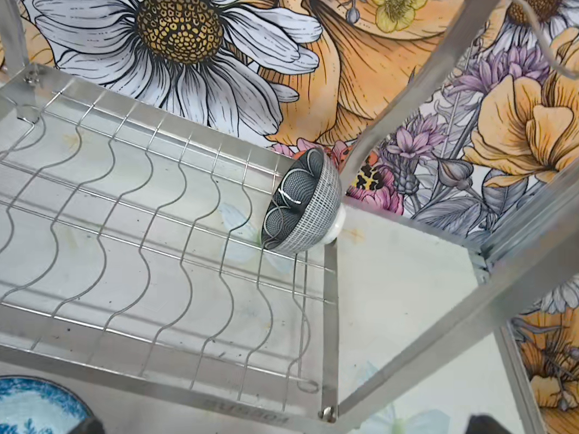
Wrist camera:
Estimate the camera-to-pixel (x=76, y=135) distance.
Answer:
about 0.401 metres
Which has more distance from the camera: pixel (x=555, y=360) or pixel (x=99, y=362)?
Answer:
pixel (x=555, y=360)
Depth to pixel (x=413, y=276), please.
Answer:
about 0.505 metres
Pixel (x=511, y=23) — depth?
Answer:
about 0.417 metres
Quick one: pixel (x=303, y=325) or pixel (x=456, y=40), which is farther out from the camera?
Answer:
pixel (x=303, y=325)
